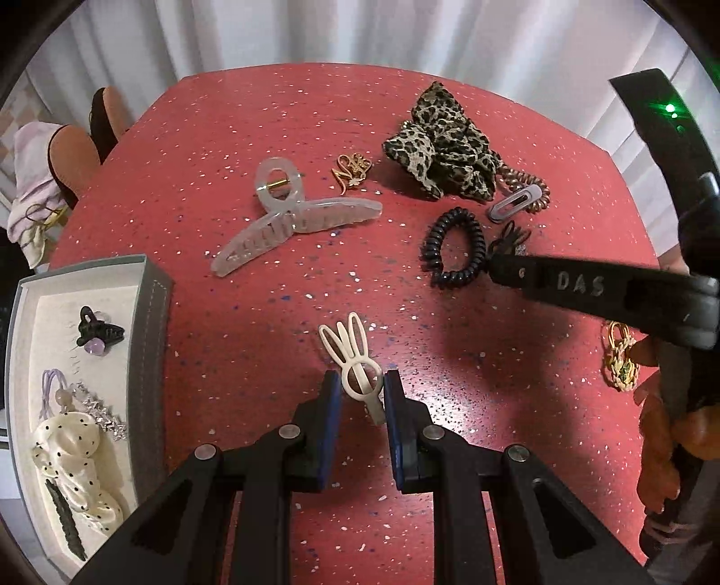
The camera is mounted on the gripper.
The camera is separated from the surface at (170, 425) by 5.0 inches.
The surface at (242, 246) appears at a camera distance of 5.7 inches.
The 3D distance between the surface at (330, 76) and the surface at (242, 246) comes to 10.9 inches.
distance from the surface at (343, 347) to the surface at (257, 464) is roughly 3.1 inches
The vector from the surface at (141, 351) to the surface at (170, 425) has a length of 1.9 inches.
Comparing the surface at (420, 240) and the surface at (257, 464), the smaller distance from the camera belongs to the surface at (257, 464).
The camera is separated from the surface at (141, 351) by 4.5 inches.
